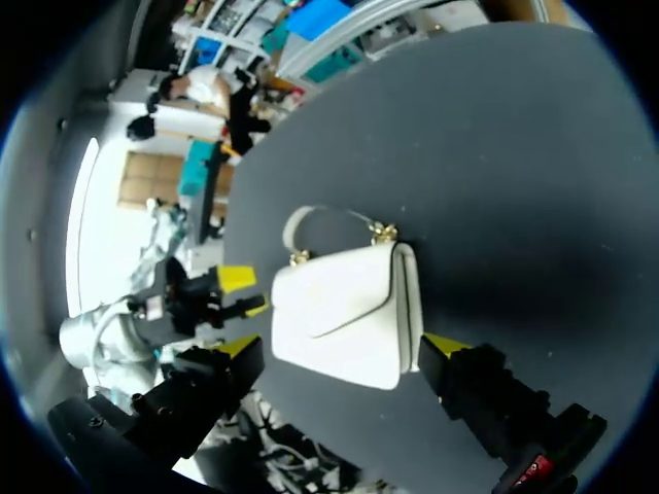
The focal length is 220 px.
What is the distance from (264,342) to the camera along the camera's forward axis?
43.6 centimetres

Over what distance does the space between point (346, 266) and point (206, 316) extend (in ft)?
0.70

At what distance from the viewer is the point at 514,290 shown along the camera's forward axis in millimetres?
143

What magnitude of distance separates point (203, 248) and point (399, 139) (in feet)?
9.11

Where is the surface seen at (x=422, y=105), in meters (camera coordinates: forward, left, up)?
(0.206, -0.100, 0.184)

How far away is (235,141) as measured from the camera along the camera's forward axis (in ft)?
4.94

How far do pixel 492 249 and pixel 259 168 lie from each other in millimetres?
528

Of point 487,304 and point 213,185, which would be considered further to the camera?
point 213,185

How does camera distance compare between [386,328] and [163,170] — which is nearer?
[386,328]

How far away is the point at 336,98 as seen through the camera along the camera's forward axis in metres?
0.32

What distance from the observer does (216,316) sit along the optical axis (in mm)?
276

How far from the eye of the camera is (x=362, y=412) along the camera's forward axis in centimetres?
24.3

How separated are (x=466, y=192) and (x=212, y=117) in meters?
3.61

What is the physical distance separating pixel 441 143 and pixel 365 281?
0.546 feet

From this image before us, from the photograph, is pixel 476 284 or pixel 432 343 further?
pixel 476 284

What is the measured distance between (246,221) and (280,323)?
1.135 feet

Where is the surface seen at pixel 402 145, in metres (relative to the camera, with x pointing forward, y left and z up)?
(0.228, -0.072, 0.131)

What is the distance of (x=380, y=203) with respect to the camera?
24.8cm

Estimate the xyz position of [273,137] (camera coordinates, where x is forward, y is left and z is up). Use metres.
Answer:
(0.469, 0.167, 0.296)

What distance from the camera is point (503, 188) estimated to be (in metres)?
0.15

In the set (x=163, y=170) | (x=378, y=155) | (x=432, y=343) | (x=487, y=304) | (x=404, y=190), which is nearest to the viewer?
(x=432, y=343)

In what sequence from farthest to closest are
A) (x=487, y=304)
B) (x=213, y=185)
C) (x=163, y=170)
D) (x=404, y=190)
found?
(x=163, y=170) > (x=213, y=185) > (x=404, y=190) > (x=487, y=304)

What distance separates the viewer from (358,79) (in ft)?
0.92
